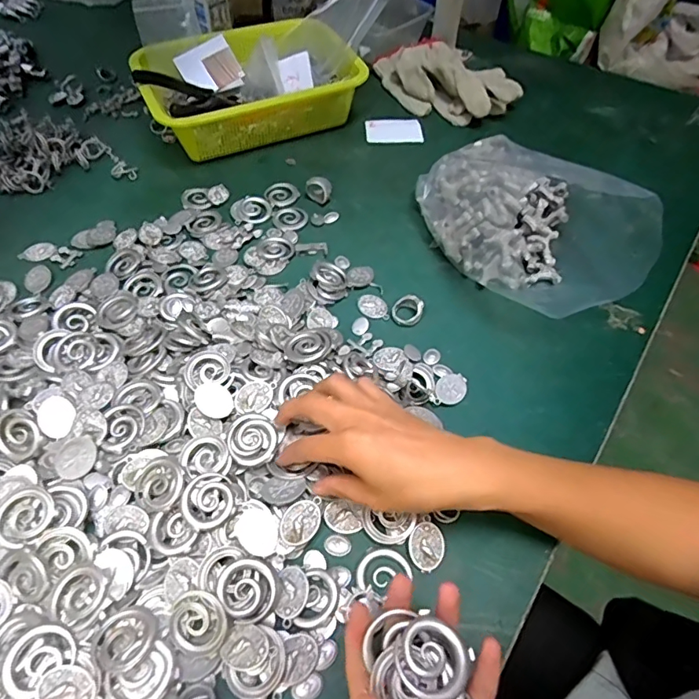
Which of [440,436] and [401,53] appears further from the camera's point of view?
[401,53]

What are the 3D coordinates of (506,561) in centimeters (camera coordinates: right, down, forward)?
(11.1, 14.9, 34.9)

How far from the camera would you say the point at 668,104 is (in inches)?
27.42

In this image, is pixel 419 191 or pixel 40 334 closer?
pixel 40 334

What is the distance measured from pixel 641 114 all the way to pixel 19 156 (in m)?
0.818

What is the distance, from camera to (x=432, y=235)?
52.6 cm

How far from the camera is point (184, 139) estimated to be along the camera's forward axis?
1.949 feet

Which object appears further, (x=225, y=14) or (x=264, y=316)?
(x=225, y=14)

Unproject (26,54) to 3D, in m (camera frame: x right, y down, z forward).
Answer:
(-0.485, -0.442, 0.741)

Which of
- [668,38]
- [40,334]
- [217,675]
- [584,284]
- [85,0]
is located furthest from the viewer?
[668,38]

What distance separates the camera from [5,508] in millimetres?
339

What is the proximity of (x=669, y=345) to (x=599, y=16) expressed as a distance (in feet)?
3.378

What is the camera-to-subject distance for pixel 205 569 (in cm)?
32.6

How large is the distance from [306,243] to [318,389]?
0.231 metres

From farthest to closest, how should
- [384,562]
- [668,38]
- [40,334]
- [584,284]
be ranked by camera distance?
1. [668,38]
2. [584,284]
3. [40,334]
4. [384,562]

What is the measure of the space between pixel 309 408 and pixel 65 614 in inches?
7.91

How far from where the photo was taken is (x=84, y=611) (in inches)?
12.41

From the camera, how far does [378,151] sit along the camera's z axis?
2.127 feet

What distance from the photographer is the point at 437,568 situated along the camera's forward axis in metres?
0.344

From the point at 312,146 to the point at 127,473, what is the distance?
1.574 ft

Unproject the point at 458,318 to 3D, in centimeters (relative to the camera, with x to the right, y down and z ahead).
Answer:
(10.5, -3.0, 47.7)

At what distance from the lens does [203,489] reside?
1.167ft

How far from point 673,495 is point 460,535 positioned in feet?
0.472
